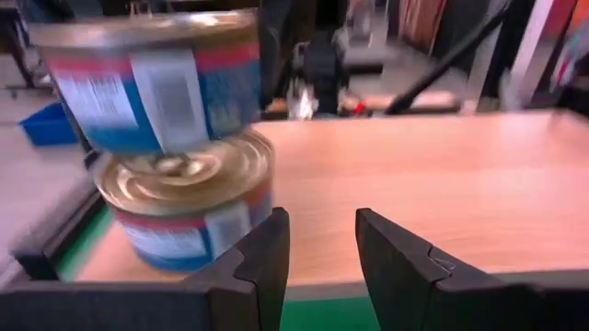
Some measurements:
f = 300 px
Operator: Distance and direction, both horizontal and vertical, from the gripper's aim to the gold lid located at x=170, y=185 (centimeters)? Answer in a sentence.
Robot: Pointing the fingers straight at the gold lid located at x=170, y=185 calls for a shift of 6 cm to the left and 0 cm up.
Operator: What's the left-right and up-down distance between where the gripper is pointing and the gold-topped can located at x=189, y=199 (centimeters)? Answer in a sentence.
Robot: In the plane perpendicular to the gripper's axis, the tool must move to align with the gold-topped can located at x=189, y=199 by 5 cm to the left and 0 cm up.
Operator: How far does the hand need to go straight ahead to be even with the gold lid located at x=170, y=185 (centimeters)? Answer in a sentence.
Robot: To be level with the gold lid located at x=170, y=185, the gripper must still advance 2 cm.
